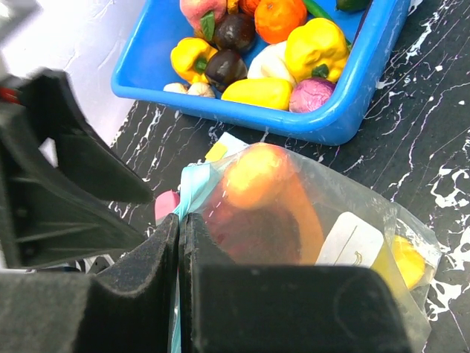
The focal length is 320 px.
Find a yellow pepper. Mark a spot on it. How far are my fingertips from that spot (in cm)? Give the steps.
Where the fingertips would meet: at (181, 219), depth ~ 14.9 cm
Yellow pepper: at (192, 52), depth ~ 50.9 cm
Forward = object depth - fingertip depth = 50.9 - 14.9 = 36.0 cm
Right of the fingertips ~ -0.1 cm
Down from the fingertips ~ -22.2 cm
Total distance = sqrt(forward**2 + right**2 + down**2) = sqrt(36.0**2 + (-0.1)**2 + (-22.2)**2) = 42.3 cm
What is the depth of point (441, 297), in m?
0.285
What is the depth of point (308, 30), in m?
0.382
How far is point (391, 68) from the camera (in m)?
0.375
